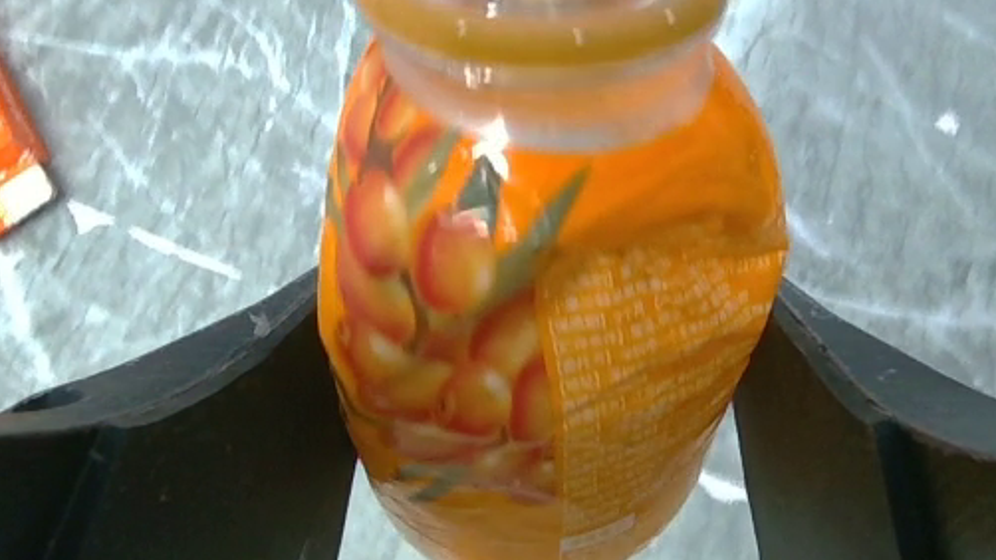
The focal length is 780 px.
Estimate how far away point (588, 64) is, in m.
0.07
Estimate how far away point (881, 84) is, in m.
0.34
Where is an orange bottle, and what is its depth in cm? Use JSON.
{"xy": [554, 231], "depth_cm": 7.9}
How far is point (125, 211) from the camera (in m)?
0.35
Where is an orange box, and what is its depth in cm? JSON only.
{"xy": [2, 179], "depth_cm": 34.8}
